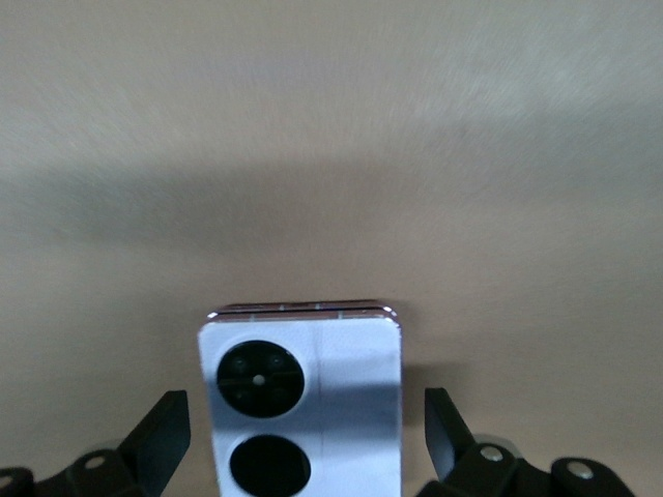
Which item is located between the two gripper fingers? A light-coloured phone
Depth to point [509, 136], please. 0.135 m.
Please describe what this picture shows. A pale phone with two round black camera areas lies on a plain beige surface between two black gripper fingers.
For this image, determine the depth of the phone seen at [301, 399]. Its depth is about 0.143 m.
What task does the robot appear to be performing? Possibly picking up a phone
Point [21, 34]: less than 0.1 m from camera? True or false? false
